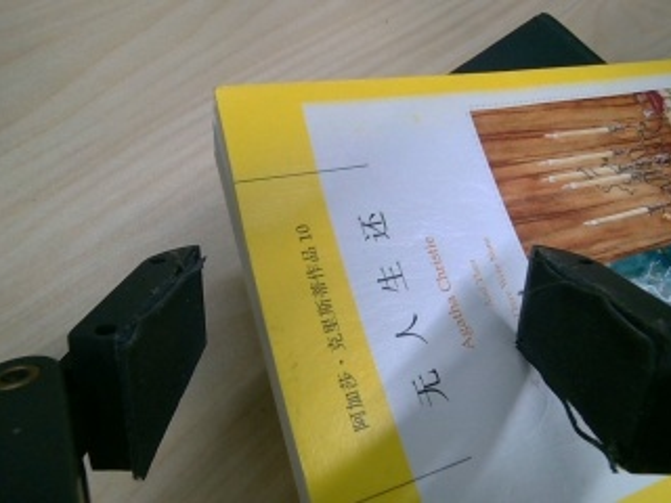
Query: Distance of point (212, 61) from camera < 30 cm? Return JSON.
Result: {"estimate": true}
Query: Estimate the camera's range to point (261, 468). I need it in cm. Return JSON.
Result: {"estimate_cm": 12.9}
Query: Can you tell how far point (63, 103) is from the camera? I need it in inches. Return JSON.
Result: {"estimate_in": 6.3}
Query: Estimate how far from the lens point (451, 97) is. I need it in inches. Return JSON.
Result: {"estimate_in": 4.8}
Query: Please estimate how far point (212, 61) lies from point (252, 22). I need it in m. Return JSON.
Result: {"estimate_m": 0.030}
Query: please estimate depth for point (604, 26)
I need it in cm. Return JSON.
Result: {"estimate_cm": 25.2}
